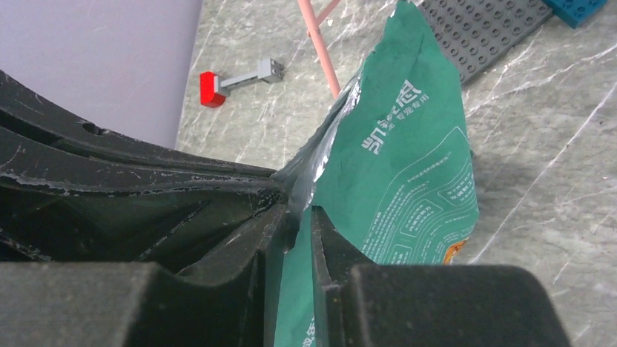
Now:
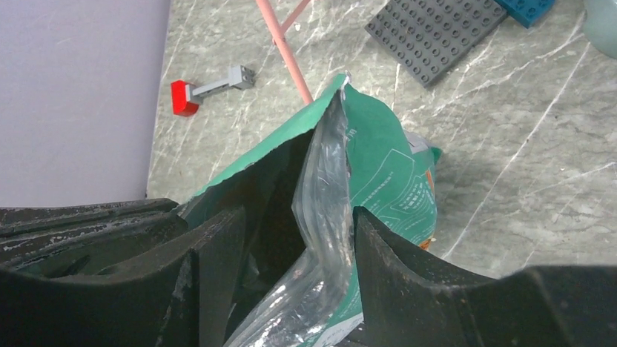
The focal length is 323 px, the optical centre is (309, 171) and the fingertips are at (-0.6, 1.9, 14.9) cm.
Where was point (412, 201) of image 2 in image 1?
[461, 191]
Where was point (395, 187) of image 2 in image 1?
[448, 171]
